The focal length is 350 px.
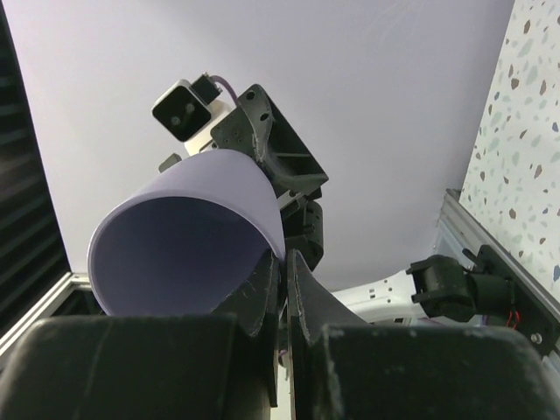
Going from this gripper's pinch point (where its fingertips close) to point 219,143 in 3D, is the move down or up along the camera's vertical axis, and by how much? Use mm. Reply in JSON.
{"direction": "up", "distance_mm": 80}

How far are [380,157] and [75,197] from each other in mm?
702

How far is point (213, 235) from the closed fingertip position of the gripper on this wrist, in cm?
6.5

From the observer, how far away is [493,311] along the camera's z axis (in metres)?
0.503

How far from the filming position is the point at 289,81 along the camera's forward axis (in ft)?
2.183

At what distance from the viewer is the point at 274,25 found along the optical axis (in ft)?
2.038

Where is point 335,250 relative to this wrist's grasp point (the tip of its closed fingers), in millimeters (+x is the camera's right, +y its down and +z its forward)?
(120, 68, 691)

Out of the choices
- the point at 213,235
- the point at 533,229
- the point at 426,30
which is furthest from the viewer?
the point at 426,30

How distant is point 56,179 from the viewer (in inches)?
30.85

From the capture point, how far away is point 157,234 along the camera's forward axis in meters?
0.167

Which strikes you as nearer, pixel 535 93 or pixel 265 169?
pixel 265 169

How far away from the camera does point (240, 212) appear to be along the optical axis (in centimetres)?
11.8

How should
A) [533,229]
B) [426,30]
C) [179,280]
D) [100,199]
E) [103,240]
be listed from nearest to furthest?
[103,240]
[179,280]
[533,229]
[426,30]
[100,199]

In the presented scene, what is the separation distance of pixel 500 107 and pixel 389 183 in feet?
0.818

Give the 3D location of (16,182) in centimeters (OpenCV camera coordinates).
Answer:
(-155.7, -18.9, 195.4)

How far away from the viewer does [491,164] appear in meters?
0.606

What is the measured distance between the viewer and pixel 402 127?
2.286 ft

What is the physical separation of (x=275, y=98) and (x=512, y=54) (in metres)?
0.413

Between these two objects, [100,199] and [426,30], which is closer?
[426,30]

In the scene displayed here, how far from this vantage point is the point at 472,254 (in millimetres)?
618

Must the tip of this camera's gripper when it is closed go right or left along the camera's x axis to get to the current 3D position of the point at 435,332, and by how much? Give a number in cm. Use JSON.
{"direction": "right", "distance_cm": 1.6}

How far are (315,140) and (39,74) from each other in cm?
56.8

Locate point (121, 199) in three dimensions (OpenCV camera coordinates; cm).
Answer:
(-38.8, -3.6, 80.1)

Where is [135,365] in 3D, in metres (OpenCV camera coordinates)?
(-0.014, 0.014, 0.031)

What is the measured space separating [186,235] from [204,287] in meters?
0.031

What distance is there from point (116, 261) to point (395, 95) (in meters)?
0.652

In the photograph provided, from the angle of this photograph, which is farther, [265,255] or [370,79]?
[370,79]
